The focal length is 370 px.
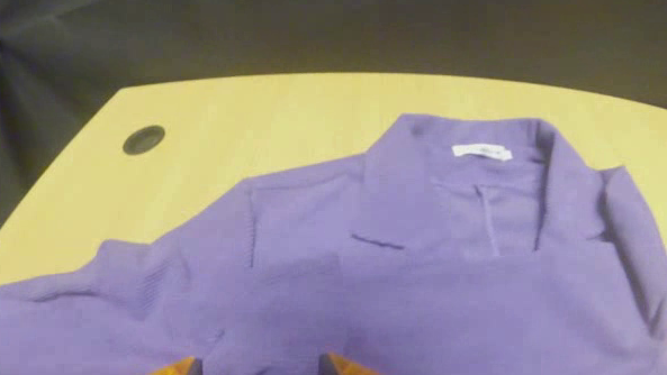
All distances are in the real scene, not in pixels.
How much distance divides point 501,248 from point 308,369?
0.492ft

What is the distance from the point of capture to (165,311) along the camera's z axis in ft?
0.69

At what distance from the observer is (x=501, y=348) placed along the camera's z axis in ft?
0.56

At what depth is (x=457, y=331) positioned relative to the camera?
18.5cm

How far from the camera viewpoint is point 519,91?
1.250ft

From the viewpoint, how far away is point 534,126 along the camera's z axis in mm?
290

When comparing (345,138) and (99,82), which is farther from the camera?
(99,82)

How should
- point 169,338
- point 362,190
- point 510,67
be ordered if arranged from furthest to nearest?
point 510,67
point 362,190
point 169,338

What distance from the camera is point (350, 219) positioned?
0.828 ft

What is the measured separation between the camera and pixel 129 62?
42.4 cm

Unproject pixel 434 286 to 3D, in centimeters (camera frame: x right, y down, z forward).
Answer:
(6.5, 6.8, 21.0)

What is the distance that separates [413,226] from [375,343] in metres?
0.09

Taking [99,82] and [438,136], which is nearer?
[438,136]

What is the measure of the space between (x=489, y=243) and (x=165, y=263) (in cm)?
22.7

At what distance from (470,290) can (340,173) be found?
0.14m

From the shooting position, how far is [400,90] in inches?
15.11

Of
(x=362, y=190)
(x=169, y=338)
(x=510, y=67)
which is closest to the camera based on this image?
(x=169, y=338)

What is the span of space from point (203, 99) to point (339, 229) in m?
0.26

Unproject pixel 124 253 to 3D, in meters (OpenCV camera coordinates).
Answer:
(-0.154, 0.056, 0.232)

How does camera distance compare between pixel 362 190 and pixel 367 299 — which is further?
pixel 362 190

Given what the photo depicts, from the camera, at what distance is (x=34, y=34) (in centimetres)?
37.5

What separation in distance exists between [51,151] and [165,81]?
0.36 meters

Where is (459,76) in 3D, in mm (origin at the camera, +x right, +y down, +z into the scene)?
(159, -151, 404)
